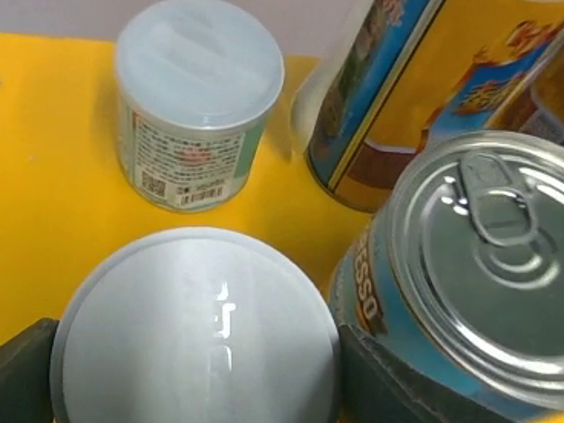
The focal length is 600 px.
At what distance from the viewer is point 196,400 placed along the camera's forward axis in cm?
12.6

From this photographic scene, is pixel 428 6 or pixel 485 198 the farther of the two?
pixel 428 6

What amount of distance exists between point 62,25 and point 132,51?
447 millimetres

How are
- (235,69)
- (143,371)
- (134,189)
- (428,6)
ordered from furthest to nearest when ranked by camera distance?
(134,189) > (235,69) > (428,6) > (143,371)

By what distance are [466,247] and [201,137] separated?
4.17 inches

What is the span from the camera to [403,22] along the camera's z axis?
21.9 cm

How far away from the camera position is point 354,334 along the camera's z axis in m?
0.130

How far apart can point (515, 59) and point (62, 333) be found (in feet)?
0.583

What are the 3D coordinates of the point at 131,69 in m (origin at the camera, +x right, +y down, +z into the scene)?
(-0.058, -0.054, 0.228)

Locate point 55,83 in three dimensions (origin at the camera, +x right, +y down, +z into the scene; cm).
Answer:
(-11.7, -6.6, 30.2)

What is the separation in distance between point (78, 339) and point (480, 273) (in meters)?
0.111

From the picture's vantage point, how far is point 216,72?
236 mm

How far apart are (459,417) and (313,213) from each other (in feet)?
0.700

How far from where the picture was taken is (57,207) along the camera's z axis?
0.878ft

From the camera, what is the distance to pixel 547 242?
0.184 meters

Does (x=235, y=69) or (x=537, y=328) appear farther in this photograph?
(x=235, y=69)

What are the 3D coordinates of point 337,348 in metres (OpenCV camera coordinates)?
(0.012, 0.031, 0.133)

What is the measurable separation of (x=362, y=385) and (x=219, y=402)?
0.109 ft

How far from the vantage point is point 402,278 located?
0.164m

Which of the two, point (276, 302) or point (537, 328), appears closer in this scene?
point (276, 302)

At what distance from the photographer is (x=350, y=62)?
0.842 feet

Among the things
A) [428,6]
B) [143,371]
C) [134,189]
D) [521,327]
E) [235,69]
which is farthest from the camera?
[134,189]

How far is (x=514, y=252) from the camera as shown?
0.180 metres
